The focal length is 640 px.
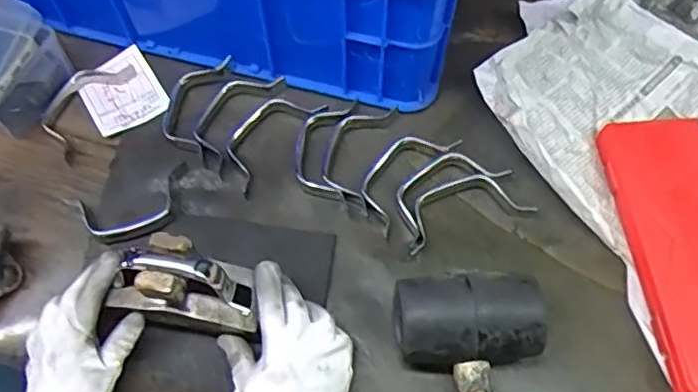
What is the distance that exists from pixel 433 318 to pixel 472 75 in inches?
11.18

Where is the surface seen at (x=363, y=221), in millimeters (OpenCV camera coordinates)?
(13, 24, 601)

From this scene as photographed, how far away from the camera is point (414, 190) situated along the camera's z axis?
24.08 inches

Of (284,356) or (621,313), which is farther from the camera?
(621,313)

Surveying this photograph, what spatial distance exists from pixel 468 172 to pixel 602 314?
0.17 meters

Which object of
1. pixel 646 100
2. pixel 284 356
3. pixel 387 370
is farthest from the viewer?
pixel 646 100

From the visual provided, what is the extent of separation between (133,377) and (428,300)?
0.26 meters

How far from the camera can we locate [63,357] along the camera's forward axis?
19.38 inches

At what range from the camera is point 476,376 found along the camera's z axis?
0.51m

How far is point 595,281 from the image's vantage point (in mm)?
586

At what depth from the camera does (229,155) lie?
630 mm

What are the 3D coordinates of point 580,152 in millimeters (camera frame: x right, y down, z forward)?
(225, -42, 630)

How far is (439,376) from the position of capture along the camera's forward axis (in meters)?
0.54

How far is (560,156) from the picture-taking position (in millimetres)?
627

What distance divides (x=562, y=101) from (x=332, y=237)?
0.889ft

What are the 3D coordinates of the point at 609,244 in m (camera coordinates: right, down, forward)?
(0.236, 0.044, 0.590)

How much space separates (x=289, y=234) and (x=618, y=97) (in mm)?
361

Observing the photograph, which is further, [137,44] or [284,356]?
[137,44]

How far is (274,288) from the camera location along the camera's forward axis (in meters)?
0.52

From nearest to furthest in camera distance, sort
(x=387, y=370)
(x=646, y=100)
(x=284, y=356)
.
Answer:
(x=284, y=356)
(x=387, y=370)
(x=646, y=100)

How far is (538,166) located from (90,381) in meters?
0.44

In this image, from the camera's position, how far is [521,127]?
616 mm

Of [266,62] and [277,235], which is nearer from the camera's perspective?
[277,235]
